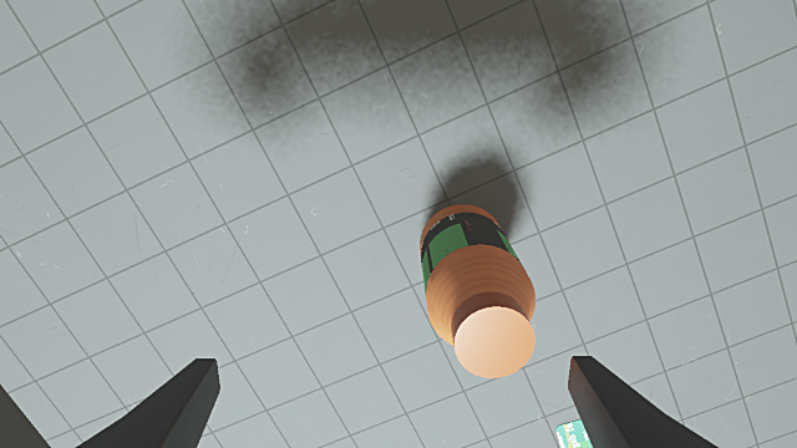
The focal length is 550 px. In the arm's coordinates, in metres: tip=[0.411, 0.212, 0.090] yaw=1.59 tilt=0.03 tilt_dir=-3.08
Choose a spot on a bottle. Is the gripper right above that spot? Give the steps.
Bottle: pixel (477, 291)
Where the gripper would land: (394, 224)
Offset right in the image ~ 0.032 m
Offset up in the image ~ 0.002 m
Image right, in the arm's axes = (cos(yaw), sin(yaw)) = (cos(1.59), sin(1.59)) = (-0.019, 1.000)
Image up, in the arm's axes = (-sin(yaw), cos(yaw)) = (-1.000, -0.019)
Move = offset right * image right + offset up * image up = 0.032 * (-0.019, 1.000) + 0.002 * (-1.000, -0.019) = (-0.003, 0.032) m
Target = tip + move = (0.411, 0.212) + (-0.003, 0.032) = (0.408, 0.244) m
Distance to move = sqrt((-0.003)**2 + 0.032**2) = 0.032 m
Lined up (within 0.02 m)? 0.032 >= 0.02, so no
